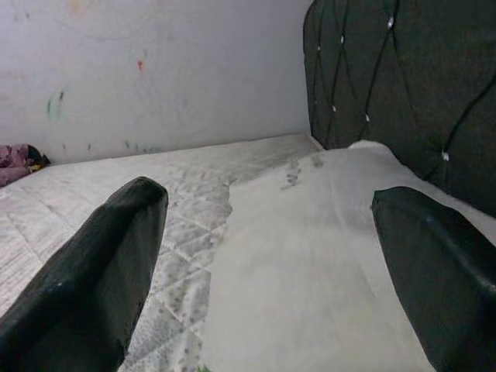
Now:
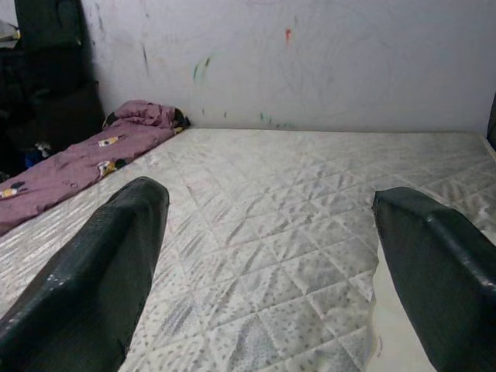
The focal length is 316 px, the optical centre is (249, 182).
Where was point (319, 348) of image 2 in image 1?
[187, 278]
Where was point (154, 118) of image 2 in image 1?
[2, 158]
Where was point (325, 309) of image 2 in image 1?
[191, 254]
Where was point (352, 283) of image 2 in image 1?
[214, 233]
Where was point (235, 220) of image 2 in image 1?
hidden
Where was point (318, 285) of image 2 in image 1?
[185, 240]
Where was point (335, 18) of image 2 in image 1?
[180, 50]
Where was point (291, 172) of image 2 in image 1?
[158, 178]
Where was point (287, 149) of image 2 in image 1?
[154, 164]
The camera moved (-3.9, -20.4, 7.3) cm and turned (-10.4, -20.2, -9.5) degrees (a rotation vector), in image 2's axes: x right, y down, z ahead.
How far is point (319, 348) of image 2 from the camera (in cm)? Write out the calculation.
Same point in image 1: (187, 278)
Lens distortion: small
With the camera's turn undone = (187, 278) rotated by (10.4, 20.2, 9.5) degrees = (290, 215)
Parallax in y = 215 - 348 = -133 px
Pixels from centre = 215 - 182 = 33 px
Depth = (focal length · move down - pixels from centre · move ahead) / parallax = (316 · (-20.4) - 33 · 7.3) / (-133) = (-6446.4 - 240.9) / (-133) = -6687.3 / (-133) = 50.3 cm
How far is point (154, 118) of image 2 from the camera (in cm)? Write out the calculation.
Same point in image 1: (2, 158)
Lens distortion: small
With the camera's turn undone = (2, 158) rotated by (10.4, 20.2, 9.5) degrees = (152, 81)
Parallax in y = 81 - 118 = -37 px
Pixels from centre = 81 - 182 = -101 px
Depth = (focal length · move down - pixels from centre · move ahead) / parallax = (316 · (-20.4) - (-101) · 7.3) / (-37) = (-6446.4 - (-737.3)) / (-37) = -5709.1 / (-37) = 154.3 cm
